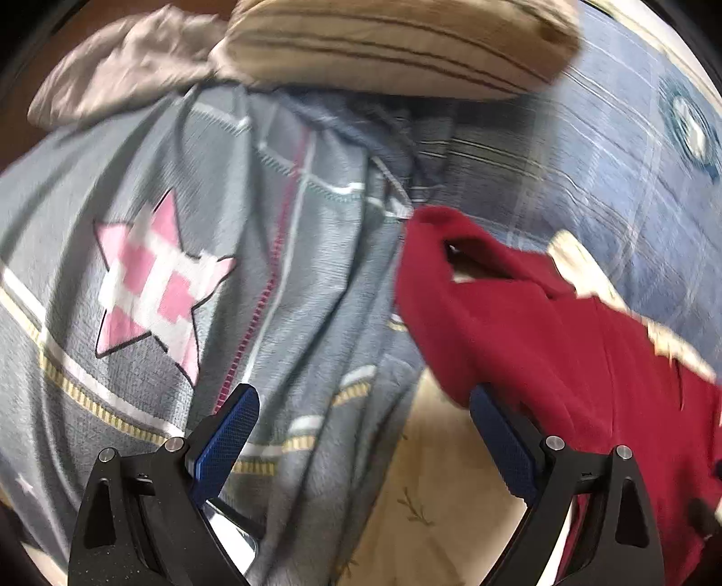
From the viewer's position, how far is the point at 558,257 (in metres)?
0.25

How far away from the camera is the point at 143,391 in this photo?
3.83 inches

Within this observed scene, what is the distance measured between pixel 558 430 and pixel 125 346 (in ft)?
0.71

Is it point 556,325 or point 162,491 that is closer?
point 162,491

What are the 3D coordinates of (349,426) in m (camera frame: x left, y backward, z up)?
(0.007, -0.128, -0.058)

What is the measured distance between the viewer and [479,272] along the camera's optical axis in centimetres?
21.2

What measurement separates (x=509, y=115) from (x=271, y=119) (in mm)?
245

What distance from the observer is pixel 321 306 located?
0.18m

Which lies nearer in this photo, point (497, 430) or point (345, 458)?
point (497, 430)

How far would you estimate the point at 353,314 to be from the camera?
0.596 ft

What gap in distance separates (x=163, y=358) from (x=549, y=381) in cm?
20.0

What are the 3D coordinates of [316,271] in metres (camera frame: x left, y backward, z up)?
(0.033, -0.189, 0.025)

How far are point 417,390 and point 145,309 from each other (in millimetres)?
153

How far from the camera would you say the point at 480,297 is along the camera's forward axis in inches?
6.55

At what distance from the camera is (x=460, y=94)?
172mm

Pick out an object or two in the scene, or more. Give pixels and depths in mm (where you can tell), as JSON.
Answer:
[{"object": "grey cloth", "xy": [121, 59]}, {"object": "striped tan pillow", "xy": [397, 40]}, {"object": "cream leaf-print sheet", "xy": [432, 486], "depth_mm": 114}, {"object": "pink star", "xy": [153, 288], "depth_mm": 109}]

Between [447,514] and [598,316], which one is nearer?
[447,514]

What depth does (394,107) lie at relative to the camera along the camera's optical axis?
0.757 ft
